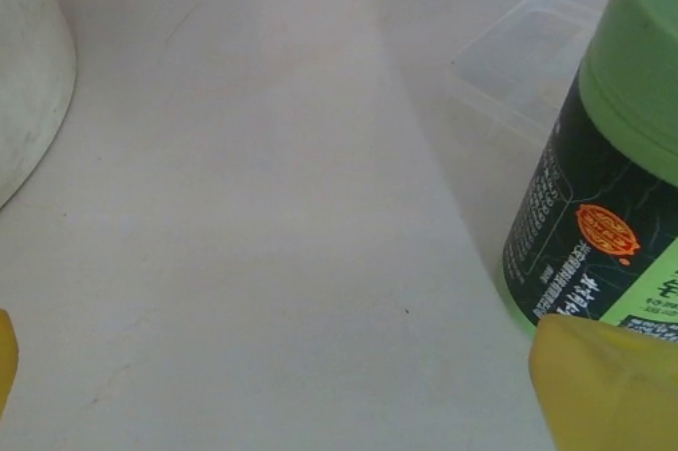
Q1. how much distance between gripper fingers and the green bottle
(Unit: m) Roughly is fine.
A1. 0.07 m.

